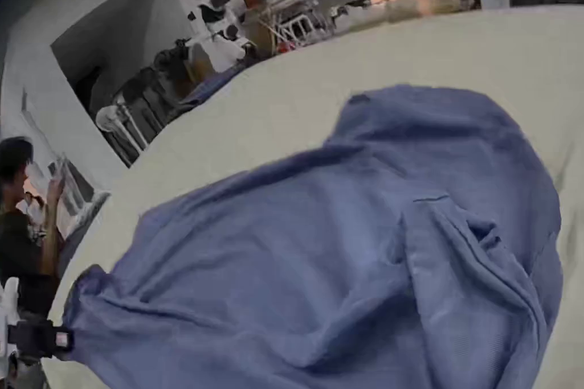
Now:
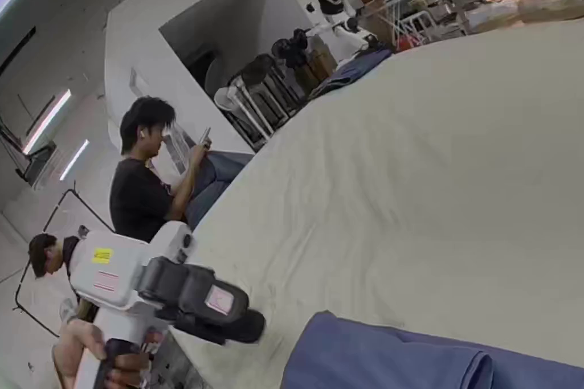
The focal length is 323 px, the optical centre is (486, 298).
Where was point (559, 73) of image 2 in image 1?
[360, 80]
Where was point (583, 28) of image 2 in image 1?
[415, 27]
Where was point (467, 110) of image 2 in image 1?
[266, 132]
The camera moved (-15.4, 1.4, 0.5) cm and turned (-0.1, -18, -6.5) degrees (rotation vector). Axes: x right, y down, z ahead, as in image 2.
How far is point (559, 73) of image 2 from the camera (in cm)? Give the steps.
Match in image 1: (360, 80)
Lens distortion: too large to triangulate
Estimated depth ≈ 47.9 cm
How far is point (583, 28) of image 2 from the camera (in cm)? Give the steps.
Match in image 1: (415, 27)
Lens distortion: too large to triangulate
Estimated depth ≈ 61.5 cm
